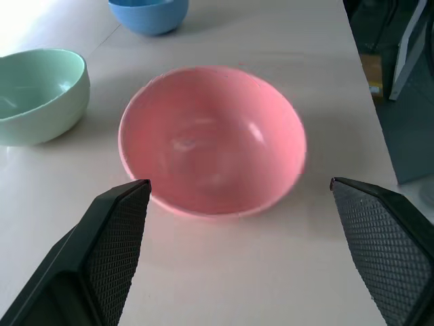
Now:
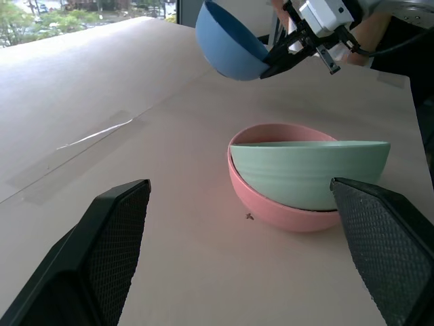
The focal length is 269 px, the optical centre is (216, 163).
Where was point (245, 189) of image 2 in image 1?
moved
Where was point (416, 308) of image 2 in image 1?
on the gripper
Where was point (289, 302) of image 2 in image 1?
[239, 285]
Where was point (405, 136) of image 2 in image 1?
[343, 47]
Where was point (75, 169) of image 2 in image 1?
out of view
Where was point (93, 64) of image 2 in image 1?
out of view
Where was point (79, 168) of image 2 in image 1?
out of view
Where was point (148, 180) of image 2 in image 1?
on the gripper
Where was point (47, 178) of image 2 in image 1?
out of view
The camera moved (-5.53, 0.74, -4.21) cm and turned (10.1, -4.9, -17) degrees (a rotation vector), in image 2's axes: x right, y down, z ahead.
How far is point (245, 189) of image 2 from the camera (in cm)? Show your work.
Same point in image 1: it moved, so can't triangulate
Depth by eye ~ 23.0 cm
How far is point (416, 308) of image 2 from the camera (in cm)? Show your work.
Same point in image 1: it moves with the camera, so can't triangulate
Depth by eye ~ 5.9 cm
